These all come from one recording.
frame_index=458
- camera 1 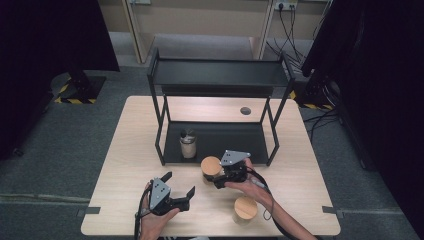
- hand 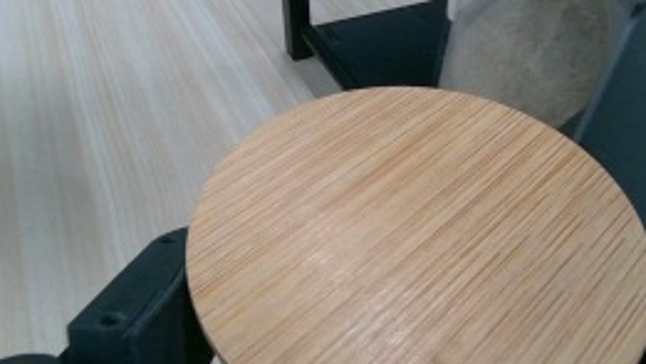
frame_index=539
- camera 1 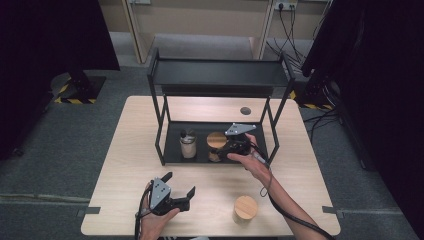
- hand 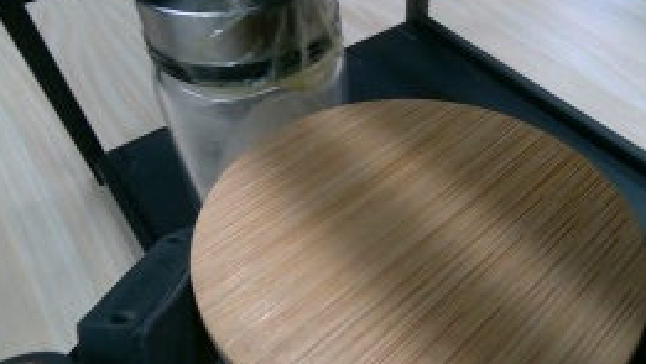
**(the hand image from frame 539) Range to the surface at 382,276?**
~7.1 cm

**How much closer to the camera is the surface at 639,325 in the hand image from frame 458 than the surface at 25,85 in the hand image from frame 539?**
39.7 cm

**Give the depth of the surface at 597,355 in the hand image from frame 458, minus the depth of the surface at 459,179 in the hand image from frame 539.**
-2.1 cm

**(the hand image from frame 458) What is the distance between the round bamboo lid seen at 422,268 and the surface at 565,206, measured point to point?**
~2.6 cm

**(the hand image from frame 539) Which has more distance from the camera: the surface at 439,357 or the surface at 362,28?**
The surface at 362,28

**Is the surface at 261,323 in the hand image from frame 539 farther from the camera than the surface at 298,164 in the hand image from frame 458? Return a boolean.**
False

